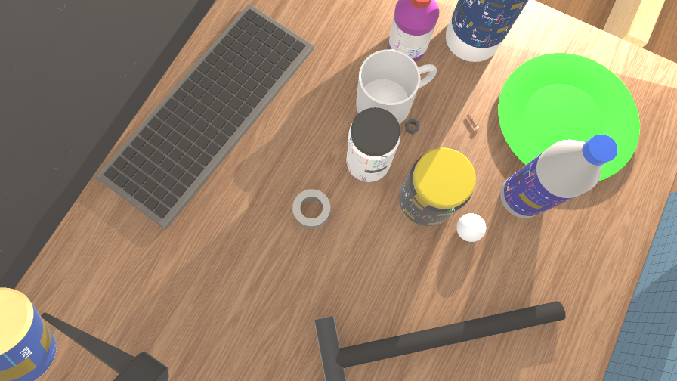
Estimate how far from the lens the bottle @ (557,175) is. No need to be exact.
Answer:
21 in
I want to know how far the plate @ (567,107) is from the bottle @ (557,175). No need to be exact.
Answer:
9 in
I need the actual distance from the mug @ (391,82) to the keyboard @ (205,116), not the on-screen one. No need to be exact.
Answer:
11 in
Say the depth of the point at (550,156). No need to be exact.
Answer:
21 in
